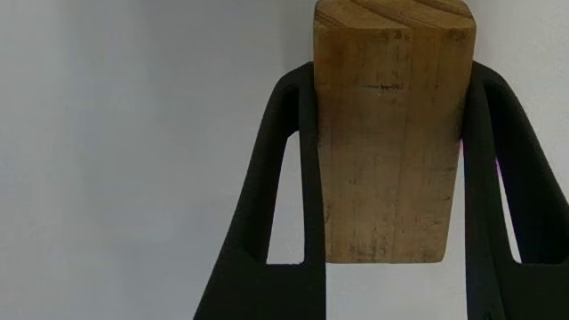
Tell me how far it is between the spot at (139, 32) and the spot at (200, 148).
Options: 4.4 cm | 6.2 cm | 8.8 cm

4.4 cm

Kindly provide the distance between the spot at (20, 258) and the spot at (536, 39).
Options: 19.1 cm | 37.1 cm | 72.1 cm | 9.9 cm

19.1 cm

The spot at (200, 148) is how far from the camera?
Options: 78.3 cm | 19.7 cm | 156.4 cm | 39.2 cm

19.7 cm

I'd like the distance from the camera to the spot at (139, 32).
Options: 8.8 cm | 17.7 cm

17.7 cm

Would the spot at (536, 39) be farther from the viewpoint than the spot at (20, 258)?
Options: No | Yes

No

